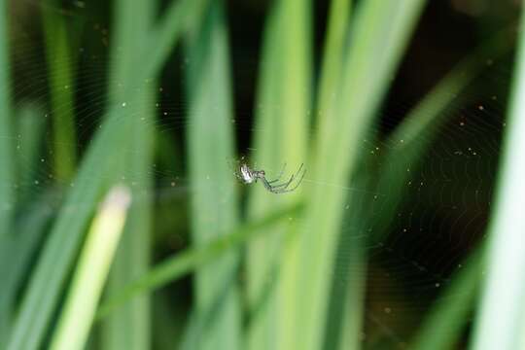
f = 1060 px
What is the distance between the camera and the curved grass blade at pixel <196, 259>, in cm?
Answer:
About 23.3 centimetres.
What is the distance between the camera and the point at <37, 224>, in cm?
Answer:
About 26.9 centimetres.
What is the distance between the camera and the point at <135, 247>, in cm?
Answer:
About 25.3 centimetres.
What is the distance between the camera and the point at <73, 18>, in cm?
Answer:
About 31.4 centimetres.
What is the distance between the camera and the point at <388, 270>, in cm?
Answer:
About 34.0 centimetres.
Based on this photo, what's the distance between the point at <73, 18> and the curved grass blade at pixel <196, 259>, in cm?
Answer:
About 11.2 centimetres.
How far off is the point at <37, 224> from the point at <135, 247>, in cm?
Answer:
About 3.1 centimetres.
